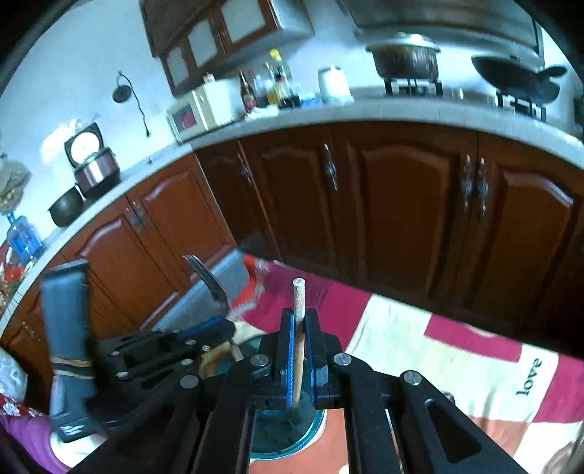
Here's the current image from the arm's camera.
Query: Need depth of the spot at pixel x=271, y=275 from the camera.
[a] 83.5 centimeters
[b] 42.6 centimeters
Result: b
Query: What's the 3D distance the spot at pixel x=378, y=279 to the spot at pixel x=161, y=133?
[a] 288.7 centimeters
[b] 53.2 centimeters
[c] 93.5 centimeters
[d] 164.3 centimeters
Result: d
Query: Is the spot at pixel x=391, y=310 nearer the camera than the spot at pixel x=161, y=133 is?
[a] Yes
[b] No
Result: a
Query: What's the range from the camera to the spot at pixel x=238, y=370?
[a] 7.2 centimeters
[b] 11.9 centimeters
Result: a
Query: Say the depth of the spot at pixel x=378, y=279.
[a] 136.4 centimeters
[b] 84.5 centimeters
[c] 220.0 centimeters
[d] 52.4 centimeters
Result: b
Query: how far apart the spot at pixel x=391, y=310 and the spot at pixel x=411, y=175
[a] 39.8 centimeters
[b] 22.3 centimeters
Result: a
Query: Nearer to camera: the spot at pixel x=458, y=144, or the spot at pixel x=411, y=175?
[a] the spot at pixel x=458, y=144
[b] the spot at pixel x=411, y=175
Result: a
